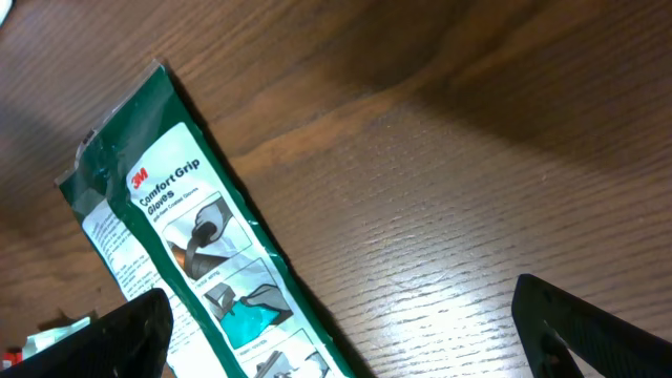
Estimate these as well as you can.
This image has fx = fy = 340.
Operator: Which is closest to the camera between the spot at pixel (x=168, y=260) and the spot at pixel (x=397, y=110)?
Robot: spot at pixel (x=397, y=110)
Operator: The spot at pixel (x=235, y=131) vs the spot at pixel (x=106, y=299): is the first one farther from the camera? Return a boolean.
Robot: false
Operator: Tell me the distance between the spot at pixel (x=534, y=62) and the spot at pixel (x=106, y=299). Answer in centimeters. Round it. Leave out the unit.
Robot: 33
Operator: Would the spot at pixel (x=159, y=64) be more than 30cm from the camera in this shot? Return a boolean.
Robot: false
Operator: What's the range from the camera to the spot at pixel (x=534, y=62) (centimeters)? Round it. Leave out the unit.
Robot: 15
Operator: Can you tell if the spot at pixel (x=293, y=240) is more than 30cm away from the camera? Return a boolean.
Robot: false
